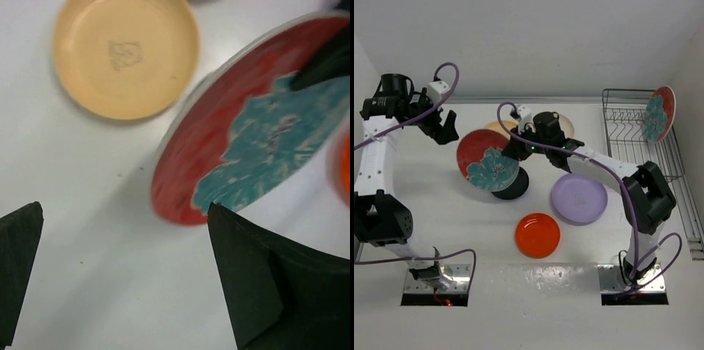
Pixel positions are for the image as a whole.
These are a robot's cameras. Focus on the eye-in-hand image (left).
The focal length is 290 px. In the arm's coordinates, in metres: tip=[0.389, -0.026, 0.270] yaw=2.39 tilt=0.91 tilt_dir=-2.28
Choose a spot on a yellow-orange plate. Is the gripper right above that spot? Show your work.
Yellow-orange plate: at (126, 55)
Going straight down, the gripper lands at: (141, 194)
Offset right in the image ≈ -0.018 m
Offset up in the image ≈ 0.197 m
Image right, in the arm's axes = (cos(yaw), sin(yaw)) = (cos(2.39), sin(2.39)) = (-0.731, 0.683)
Image up, in the arm's axes = (-sin(yaw), cos(yaw)) = (-0.683, -0.731)
Move = offset right * image right + offset up * image up = -0.018 * (-0.731, 0.683) + 0.197 * (-0.683, -0.731) = (-0.121, -0.156) m
Goal = tip + move = (0.389, -0.026) + (-0.121, -0.156) = (0.268, -0.182) m
Distance to move = sqrt((-0.121)^2 + (-0.156)^2) = 0.197 m
Lined up (within 0.02 m)? 0.197 >= 0.02, so no
